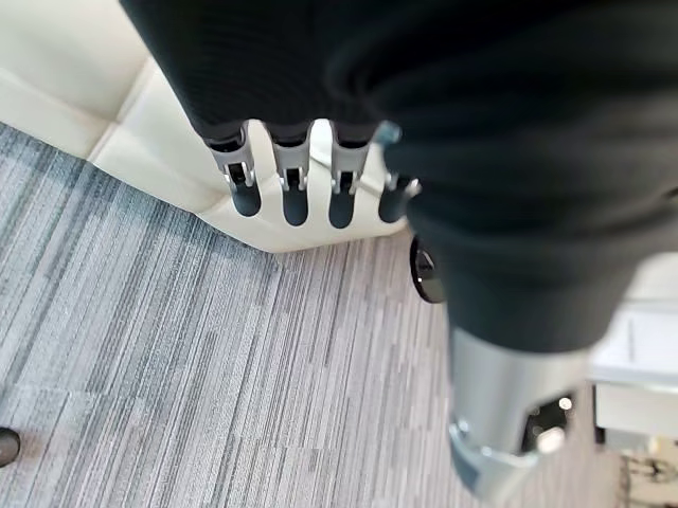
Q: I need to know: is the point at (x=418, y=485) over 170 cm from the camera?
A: No.
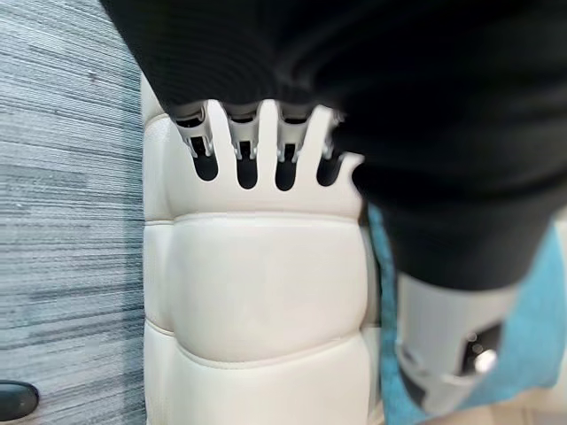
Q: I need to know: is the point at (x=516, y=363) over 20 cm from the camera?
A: Yes.
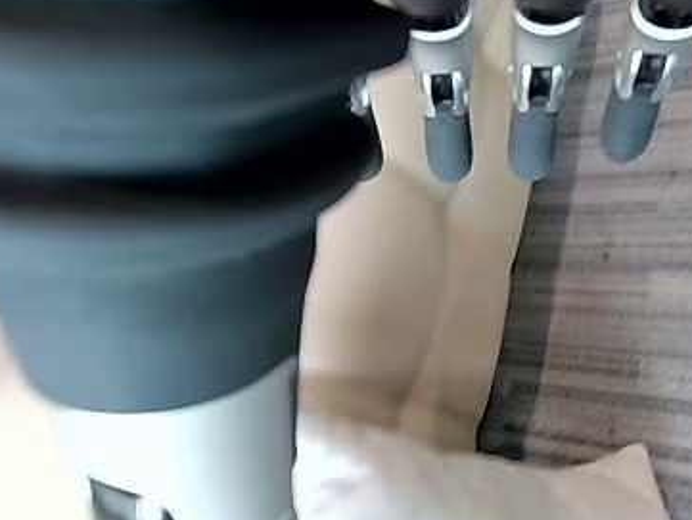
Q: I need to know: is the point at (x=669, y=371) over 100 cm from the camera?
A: No.
